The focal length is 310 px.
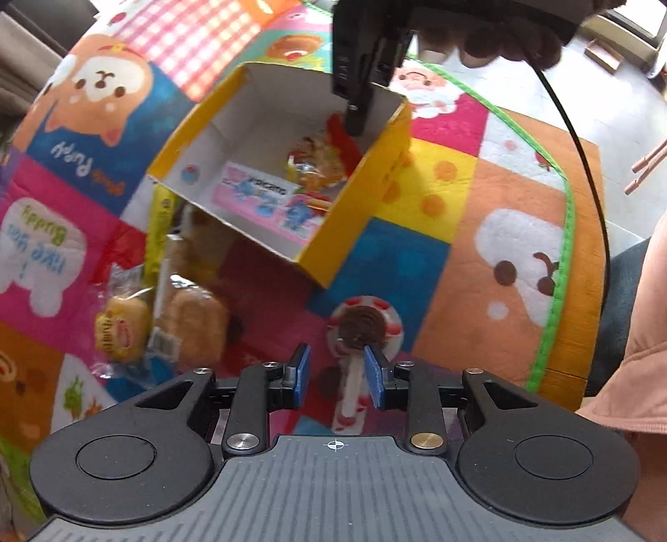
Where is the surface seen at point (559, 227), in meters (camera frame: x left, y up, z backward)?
(-0.208, 0.045, -0.234)

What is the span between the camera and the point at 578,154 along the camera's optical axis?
248 mm

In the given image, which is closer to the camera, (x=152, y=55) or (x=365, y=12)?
(x=365, y=12)

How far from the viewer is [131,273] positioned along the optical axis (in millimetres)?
291

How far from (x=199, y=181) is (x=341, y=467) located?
328 millimetres

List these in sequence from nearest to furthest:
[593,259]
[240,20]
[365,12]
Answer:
[365,12] → [593,259] → [240,20]

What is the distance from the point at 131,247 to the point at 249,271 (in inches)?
7.14

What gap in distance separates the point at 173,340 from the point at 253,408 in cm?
19.7

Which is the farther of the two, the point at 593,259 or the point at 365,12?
the point at 593,259

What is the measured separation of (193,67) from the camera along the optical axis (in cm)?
34.4

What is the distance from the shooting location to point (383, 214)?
10.59 inches

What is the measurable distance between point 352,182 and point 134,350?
10.21 inches

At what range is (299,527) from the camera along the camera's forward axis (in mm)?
39

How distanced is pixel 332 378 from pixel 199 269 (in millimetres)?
169

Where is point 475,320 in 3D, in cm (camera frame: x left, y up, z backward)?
(-11.2, -3.6, -23.2)

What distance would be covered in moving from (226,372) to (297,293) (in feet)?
0.33

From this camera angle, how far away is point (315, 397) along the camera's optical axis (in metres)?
0.24

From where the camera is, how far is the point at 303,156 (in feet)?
0.94

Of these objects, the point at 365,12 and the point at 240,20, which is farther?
the point at 240,20

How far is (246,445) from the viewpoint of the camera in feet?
0.20

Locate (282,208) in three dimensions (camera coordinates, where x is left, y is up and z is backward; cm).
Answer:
(5.1, 6.3, -28.5)

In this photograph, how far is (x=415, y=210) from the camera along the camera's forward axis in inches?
10.41

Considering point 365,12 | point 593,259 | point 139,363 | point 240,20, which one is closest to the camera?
point 365,12
